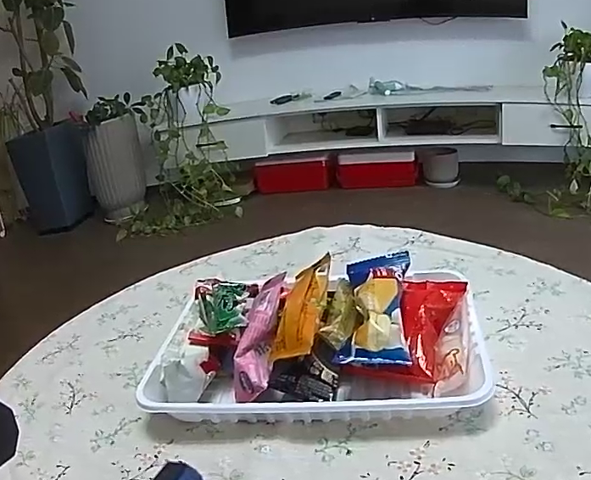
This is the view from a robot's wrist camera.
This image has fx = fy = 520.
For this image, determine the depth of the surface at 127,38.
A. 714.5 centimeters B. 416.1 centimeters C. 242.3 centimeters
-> C.
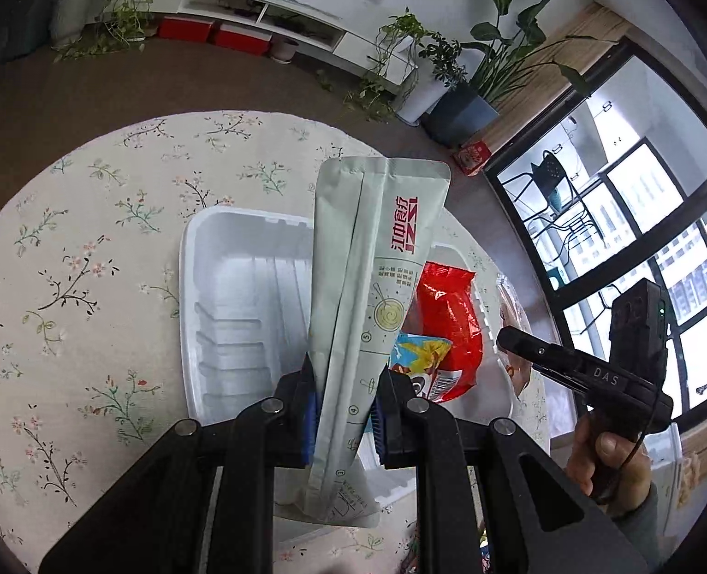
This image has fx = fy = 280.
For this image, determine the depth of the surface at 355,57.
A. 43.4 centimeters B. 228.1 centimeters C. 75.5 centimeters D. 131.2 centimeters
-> D.
